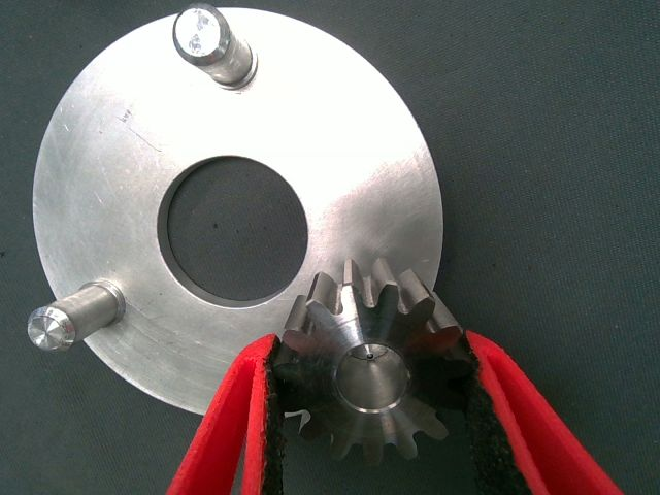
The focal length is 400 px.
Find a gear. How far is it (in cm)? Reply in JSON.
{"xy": [361, 337], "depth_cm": 8.0}
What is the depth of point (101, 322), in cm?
12.6
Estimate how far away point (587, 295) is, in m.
0.133
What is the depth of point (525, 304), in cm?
13.5
